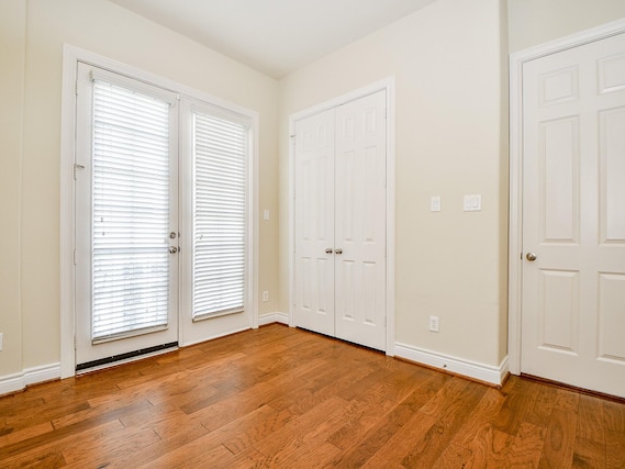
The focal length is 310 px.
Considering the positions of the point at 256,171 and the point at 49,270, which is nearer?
the point at 49,270

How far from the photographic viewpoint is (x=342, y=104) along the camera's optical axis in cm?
318

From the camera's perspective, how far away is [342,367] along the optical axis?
8.38ft

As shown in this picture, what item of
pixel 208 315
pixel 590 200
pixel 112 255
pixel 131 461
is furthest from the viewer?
pixel 208 315

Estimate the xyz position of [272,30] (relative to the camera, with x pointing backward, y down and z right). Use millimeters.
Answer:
(-2888, -1888, -365)

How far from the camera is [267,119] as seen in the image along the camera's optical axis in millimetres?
3733

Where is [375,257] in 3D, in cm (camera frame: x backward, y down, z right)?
(-291, 21, 58)

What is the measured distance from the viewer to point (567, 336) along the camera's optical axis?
221 centimetres

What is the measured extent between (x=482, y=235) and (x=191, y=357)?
2.60 meters

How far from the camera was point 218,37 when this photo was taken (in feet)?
9.88

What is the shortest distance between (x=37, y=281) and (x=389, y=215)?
9.00ft

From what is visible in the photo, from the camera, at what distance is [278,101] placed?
3858 mm

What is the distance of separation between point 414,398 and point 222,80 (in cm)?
339

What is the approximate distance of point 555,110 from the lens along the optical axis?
2236 millimetres

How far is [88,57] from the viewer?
2415 mm

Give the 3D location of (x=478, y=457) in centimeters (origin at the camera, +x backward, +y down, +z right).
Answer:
(-151, 108, 80)

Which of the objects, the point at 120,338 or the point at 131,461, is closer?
the point at 131,461

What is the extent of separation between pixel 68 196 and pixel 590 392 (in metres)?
3.95

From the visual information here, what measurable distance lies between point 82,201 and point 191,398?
168cm

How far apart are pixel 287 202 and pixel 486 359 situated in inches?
98.8

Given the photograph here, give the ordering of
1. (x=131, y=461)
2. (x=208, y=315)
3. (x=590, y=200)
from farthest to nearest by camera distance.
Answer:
(x=208, y=315) → (x=590, y=200) → (x=131, y=461)

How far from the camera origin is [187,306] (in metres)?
3.01
